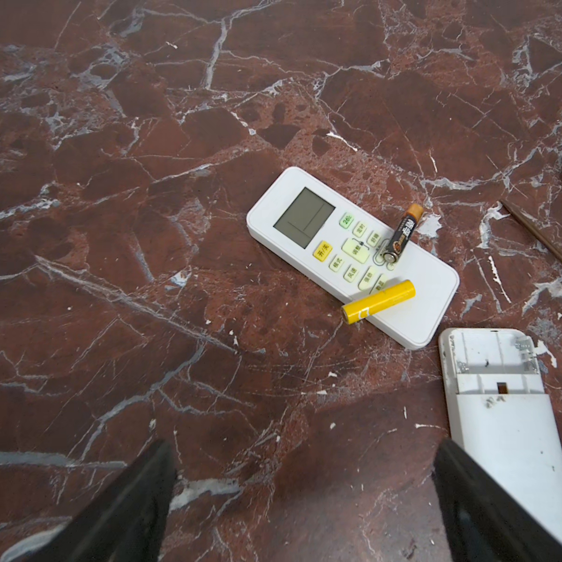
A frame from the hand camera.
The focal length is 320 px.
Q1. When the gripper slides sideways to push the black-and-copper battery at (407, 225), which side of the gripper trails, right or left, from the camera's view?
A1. Left.

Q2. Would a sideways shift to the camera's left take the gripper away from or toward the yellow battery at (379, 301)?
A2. Away from.

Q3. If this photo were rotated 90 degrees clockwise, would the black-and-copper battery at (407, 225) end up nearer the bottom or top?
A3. Bottom.

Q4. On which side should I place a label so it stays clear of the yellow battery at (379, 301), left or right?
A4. Left.

